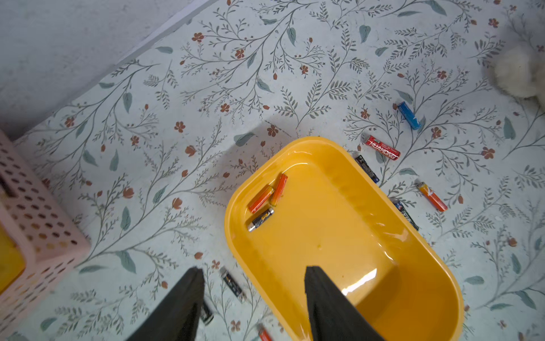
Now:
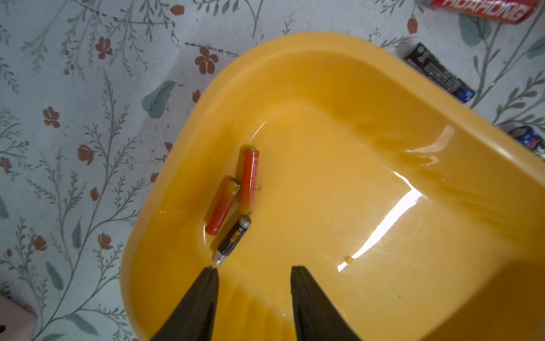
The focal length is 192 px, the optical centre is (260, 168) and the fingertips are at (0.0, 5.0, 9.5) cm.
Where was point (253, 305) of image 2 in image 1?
[262, 263]
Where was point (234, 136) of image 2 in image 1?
[276, 167]
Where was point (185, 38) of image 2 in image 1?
[265, 118]
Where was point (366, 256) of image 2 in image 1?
[329, 246]
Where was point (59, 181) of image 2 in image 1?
[165, 160]
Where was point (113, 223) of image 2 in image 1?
[188, 193]
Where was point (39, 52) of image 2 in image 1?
[190, 97]
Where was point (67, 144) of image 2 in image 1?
[181, 142]
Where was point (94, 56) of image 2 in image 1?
[218, 109]
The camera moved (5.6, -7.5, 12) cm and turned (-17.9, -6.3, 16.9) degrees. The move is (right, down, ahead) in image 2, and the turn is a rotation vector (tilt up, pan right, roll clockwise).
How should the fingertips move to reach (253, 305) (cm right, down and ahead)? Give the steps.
Same point in image 1: (262, 263)
Lens distortion: small
Corrected for the turn = (262, 263) rotated by (17.9, 6.3, -16.9) degrees = (299, 191)
Parallax in y = 191 - 305 = -114 px
Pixels from centre = 191 - 168 = 23 px
Depth = (focal length · move down - pixels from centre · move ahead) / parallax = (192 · (-7.5) - 23 · 12) / (-114) = (-1440 - 276) / (-114) = -1716 / (-114) = 15.1 cm
Right of the camera ≈ -0.5 cm
Down from the camera ≈ 10.1 cm
Offset = (right, down, depth) - fingertips = (-0.5, 10.1, 15.1) - (0.0, 5.0, 9.5) = (-0.5, 5.1, 5.6) cm
Between the fingers? no
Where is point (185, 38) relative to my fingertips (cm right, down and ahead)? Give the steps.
Same point in image 1: (265, 118)
Lens distortion: small
Corrected for the turn = (265, 118) rotated by (17.9, 6.3, -16.9) degrees = (262, 44)
Parallax in x = 262 - 185 = 77 px
Pixels from centre = 262 - 260 = 2 px
Depth = (focal length · move right - pixels from centre · move ahead) / parallax = (192 · 5.6 - 2 · 12) / 77 = (1075.2 - 24) / 77 = 1051.2 / 77 = 13.7 cm
Right of the camera ≈ -5.4 cm
Down from the camera ≈ -8.7 cm
Offset = (right, down, depth) - fingertips = (-5.4, -8.7, 13.7) - (0.0, 5.0, 9.5) = (-5.4, -13.7, 4.2) cm
Between the fingers? no
